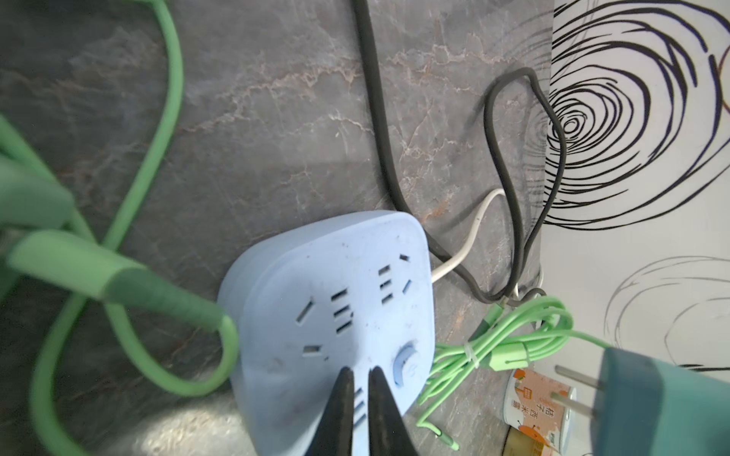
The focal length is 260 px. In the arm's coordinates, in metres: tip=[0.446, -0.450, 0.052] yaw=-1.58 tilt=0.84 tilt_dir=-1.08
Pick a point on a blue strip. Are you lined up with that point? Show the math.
Blue strip: at (336, 308)
Going straight down, the gripper lands at: (350, 366)
Gap right in the picture: about -0.006 m
Gap up in the picture: about 0.024 m
Picture right, in the arm's axes = (cos(yaw), sin(yaw)) = (cos(-1.58), sin(-1.58)) = (-0.009, -1.000)
Picture up, in the arm's axes = (-sin(yaw), cos(yaw)) = (1.000, -0.009)
Move = gap right * picture right + gap up * picture up = -0.006 * (-0.009, -1.000) + 0.024 * (1.000, -0.009) = (0.024, 0.006) m
Target = tip + move = (0.446, -0.450) + (0.024, 0.006) = (0.470, -0.444) m
Length of the move = sqrt(0.024^2 + 0.006^2) = 0.025 m
Lined up (within 0.02 m)? 0.025 >= 0.02, so no
